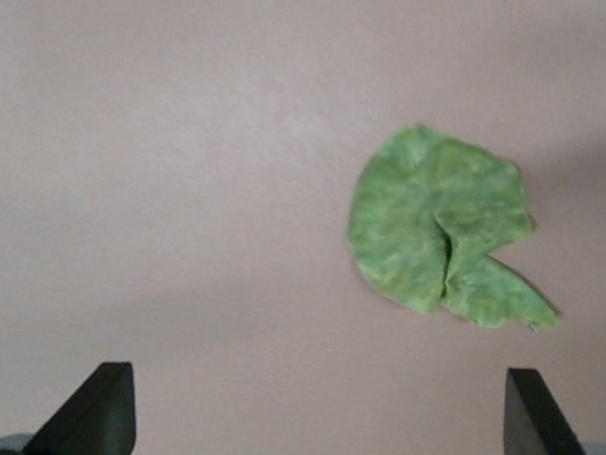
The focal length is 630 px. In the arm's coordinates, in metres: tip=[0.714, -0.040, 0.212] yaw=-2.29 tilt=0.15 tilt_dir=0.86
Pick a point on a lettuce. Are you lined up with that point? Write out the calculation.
Lettuce: pixel (439, 229)
Going straight down, the gripper lands at: (397, 235)
Gap right in the image ≈ 0.024 m
Gap up in the image ≈ 0.004 m
Image right, in the arm's axes = (cos(yaw), sin(yaw)) = (cos(-2.29), sin(-2.29)) = (-0.659, -0.752)
Image up, in the arm's axes = (-sin(yaw), cos(yaw)) = (0.752, -0.659)
Move = gap right × image right + gap up × image up = 0.024 × (-0.659, -0.752) + 0.004 × (0.752, -0.659) = (-0.013, -0.021) m
Goal = tip + move = (0.714, -0.040) + (-0.013, -0.021) = (0.701, -0.061) m
Distance to move = √((-0.013)² + (-0.021)²) = 0.025 m
Lined up (within 0.02 m)? 0.025 ≥ 0.02, so no
